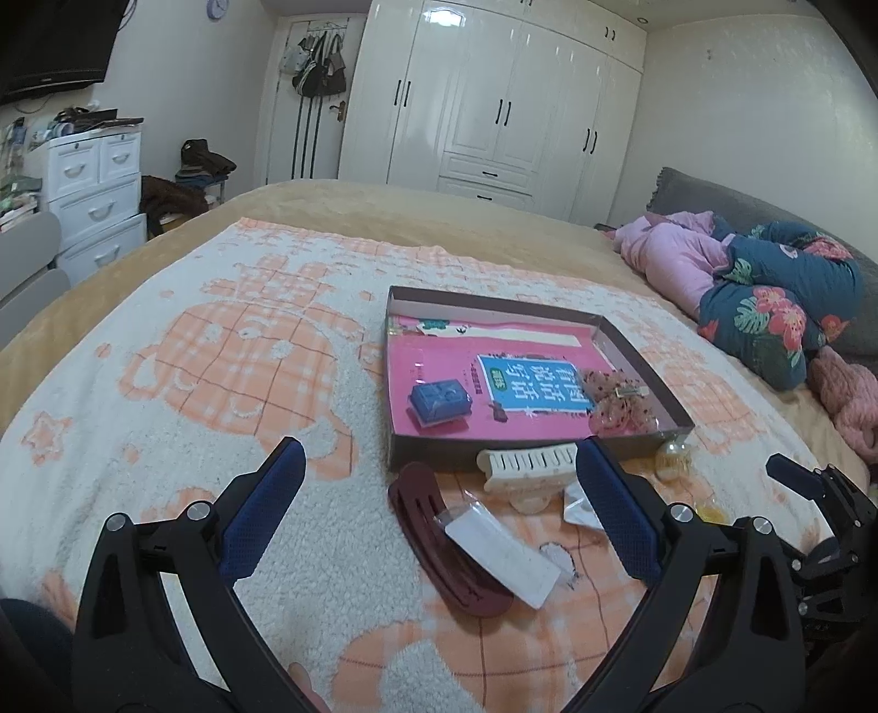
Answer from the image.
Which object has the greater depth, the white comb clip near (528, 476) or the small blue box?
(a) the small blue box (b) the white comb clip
(a) the small blue box
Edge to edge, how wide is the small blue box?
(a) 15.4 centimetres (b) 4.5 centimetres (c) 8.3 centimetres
(b) 4.5 centimetres
